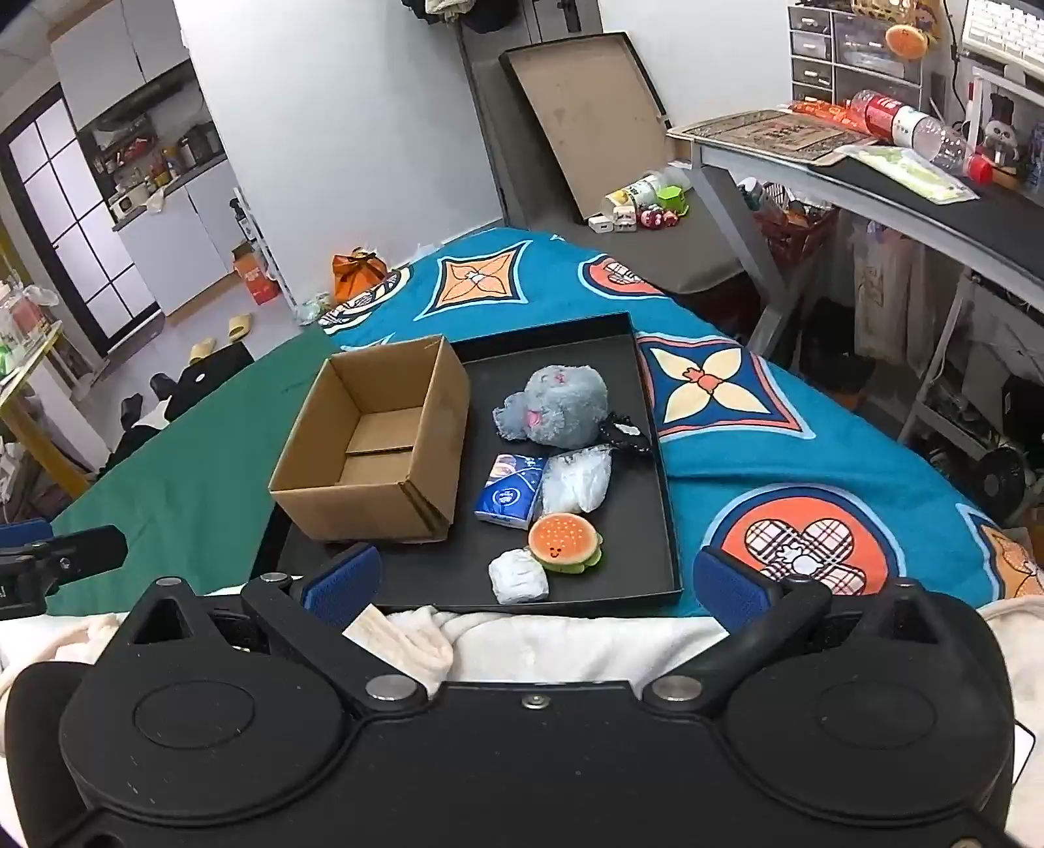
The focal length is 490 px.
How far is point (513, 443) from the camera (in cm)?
50.0
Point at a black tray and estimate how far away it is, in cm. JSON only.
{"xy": [447, 575], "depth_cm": 41.0}
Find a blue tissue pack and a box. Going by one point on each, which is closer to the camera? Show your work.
Blue tissue pack: pixel (509, 499), depth ≈ 42.8 cm
Box: pixel (367, 466), depth ≈ 50.8 cm
Comparison: 42.8 < 50.8
Closer: blue tissue pack
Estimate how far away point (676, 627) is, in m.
0.300
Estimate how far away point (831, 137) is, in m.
0.418
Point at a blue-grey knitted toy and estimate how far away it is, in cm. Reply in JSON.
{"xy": [563, 404], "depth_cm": 43.5}
